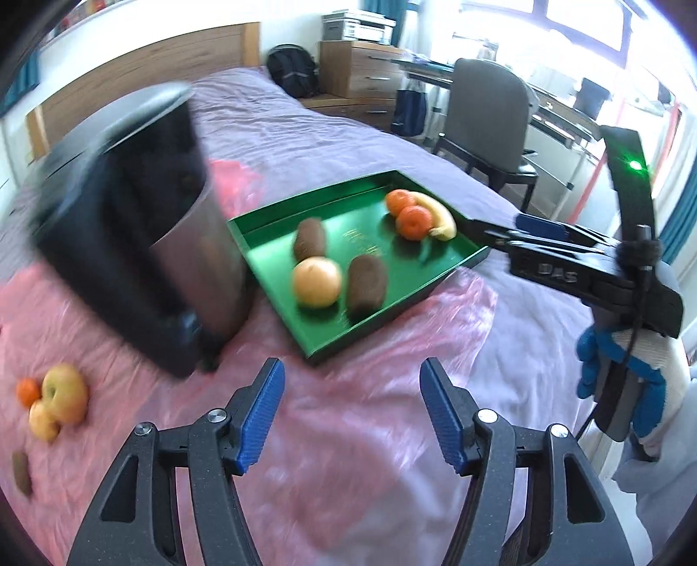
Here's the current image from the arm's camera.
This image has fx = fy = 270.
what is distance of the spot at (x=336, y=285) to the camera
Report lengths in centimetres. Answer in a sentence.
In camera coordinates, the spot at (x=336, y=285) has a depth of 26.7 cm.

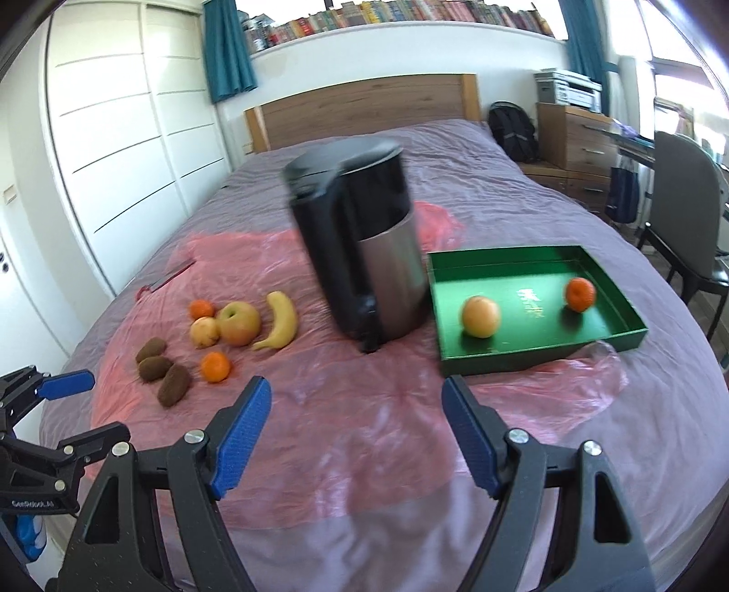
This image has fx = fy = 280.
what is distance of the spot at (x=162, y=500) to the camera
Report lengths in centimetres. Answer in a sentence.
In camera coordinates, the spot at (x=162, y=500) has a depth of 19.9 cm.

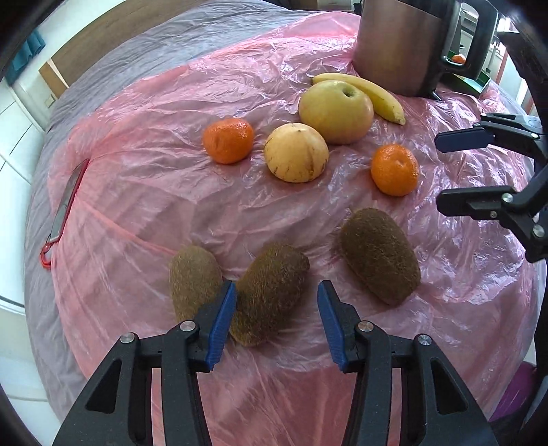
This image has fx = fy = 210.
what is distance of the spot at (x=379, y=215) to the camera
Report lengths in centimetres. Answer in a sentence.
In camera coordinates, the spot at (x=379, y=215) has a depth of 13.1 cm.

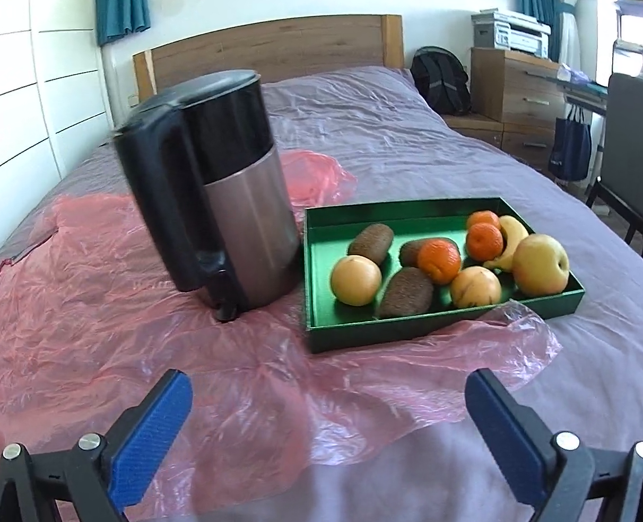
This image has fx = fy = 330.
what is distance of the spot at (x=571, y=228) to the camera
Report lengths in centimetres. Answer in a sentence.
In camera coordinates, the spot at (x=571, y=228) has a depth of 39.2 cm.

